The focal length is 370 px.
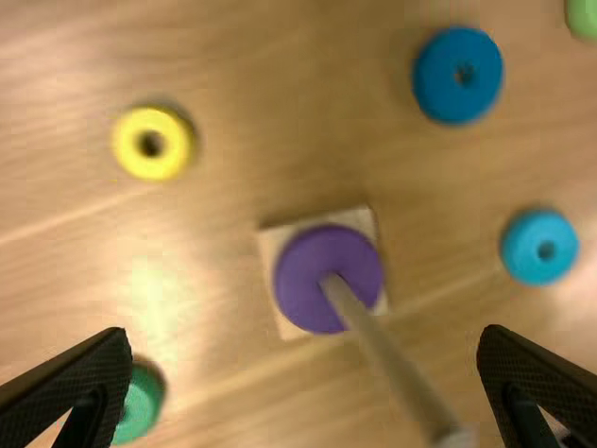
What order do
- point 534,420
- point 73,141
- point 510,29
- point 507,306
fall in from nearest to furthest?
point 534,420 → point 73,141 → point 510,29 → point 507,306

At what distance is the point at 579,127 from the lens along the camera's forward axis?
30.1 centimetres

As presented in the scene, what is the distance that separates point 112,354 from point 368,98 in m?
0.245

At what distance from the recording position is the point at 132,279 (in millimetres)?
265

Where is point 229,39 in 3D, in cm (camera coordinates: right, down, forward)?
(-4.7, -12.4, 24.7)

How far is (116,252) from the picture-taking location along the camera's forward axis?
10.26 inches

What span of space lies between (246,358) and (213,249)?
92 mm

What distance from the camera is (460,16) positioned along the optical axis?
10.58 inches

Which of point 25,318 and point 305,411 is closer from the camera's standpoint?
point 25,318

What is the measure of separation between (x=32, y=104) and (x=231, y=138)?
0.127m

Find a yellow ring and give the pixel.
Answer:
(152,169)

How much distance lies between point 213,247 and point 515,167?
24.8cm

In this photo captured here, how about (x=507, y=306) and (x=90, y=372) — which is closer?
(x=90, y=372)

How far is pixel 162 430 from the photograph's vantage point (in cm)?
29.0

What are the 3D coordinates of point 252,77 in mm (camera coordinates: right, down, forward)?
(-32, -101, 254)

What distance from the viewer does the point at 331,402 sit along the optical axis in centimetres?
30.9

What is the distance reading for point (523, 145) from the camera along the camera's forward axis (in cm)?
29.6

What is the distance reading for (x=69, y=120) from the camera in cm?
24.1
